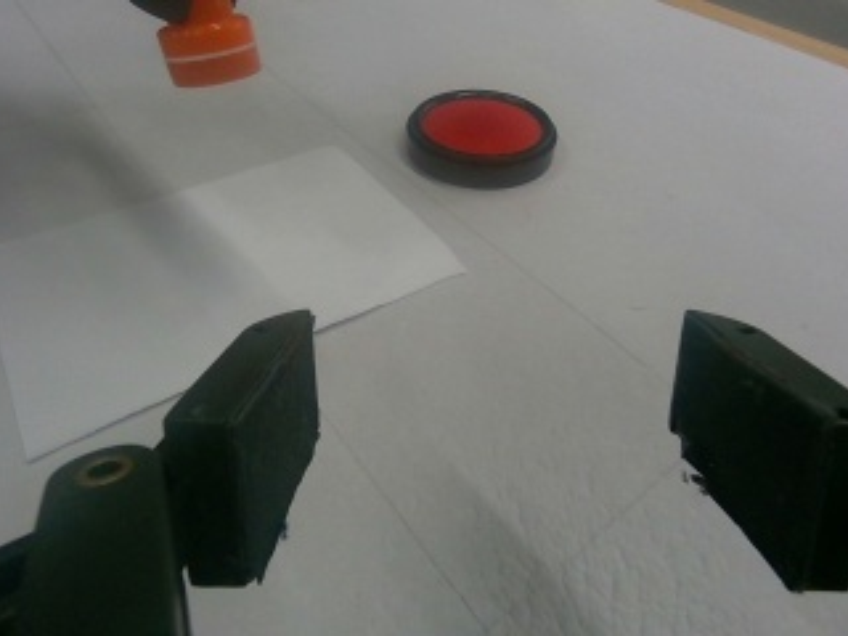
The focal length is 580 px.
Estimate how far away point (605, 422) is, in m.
0.169
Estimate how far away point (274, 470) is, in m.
0.075
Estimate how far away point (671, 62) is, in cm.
35.1
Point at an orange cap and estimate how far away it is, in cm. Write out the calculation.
Location: (208, 46)
Opposite edges: (166, 52), (250, 31)
Apparent size = √((250 - 166)² + (52 - 31)²) = 87 px
Physical size ≈ 2.3 cm
Distance from the camera = focal length × physical size / apparent size = 580 × 2.3 / 87 = 15.3 cm
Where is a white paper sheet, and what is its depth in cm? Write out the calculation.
Location: (131, 290)
Opposite edges: (4, 356), (382, 190)
Apparent size = √((382 - 4)² + (356 - 190)²) = 413 px
Physical size ≈ 14.5 cm
Distance from the camera = focal length × physical size / apparent size = 580 × 14.5 / 413 = 20.4 cm
